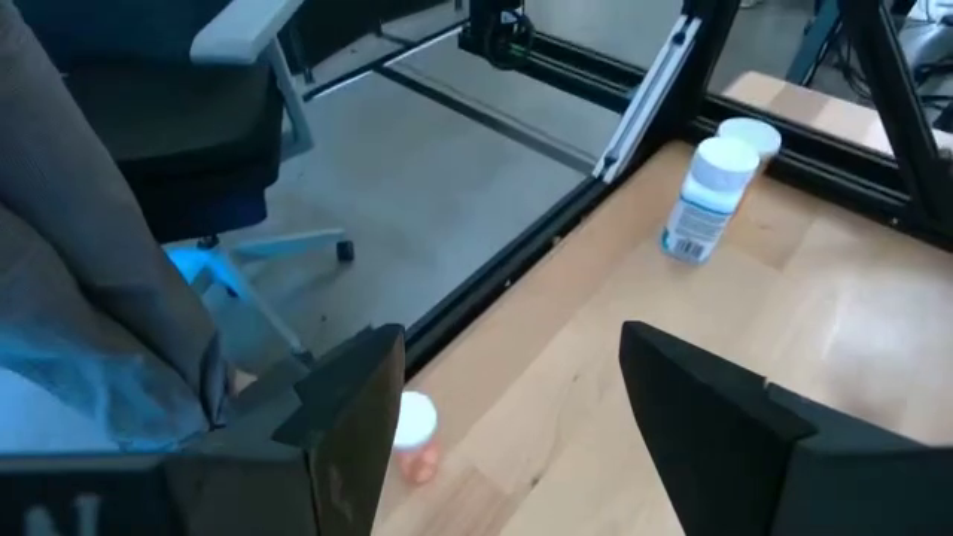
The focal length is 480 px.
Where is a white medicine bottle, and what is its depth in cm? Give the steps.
Location: (725, 161)
Opposite edges: (677, 258), (736, 139)
Apparent size = √((736 − 677)² + (258 − 139)²) = 133 px
Real size ≈ 9.3 cm
Depth = focal length × real size ÷ apparent size = 480 × 9.3 ÷ 133 = 33.6 cm
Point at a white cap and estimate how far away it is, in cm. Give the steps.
Location: (419, 410)
Opposite edges: (413, 449), (422, 393)
Apparent size = √((422 − 413)² + (449 − 393)²) = 57 px
Real size ≈ 2.5 cm
Depth = focal length × real size ÷ apparent size = 480 × 2.5 ÷ 57 = 21.1 cm
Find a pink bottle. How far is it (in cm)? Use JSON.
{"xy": [414, 438], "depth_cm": 21.7}
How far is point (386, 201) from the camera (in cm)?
163.8
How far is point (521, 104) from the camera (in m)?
2.07
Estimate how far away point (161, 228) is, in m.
0.85
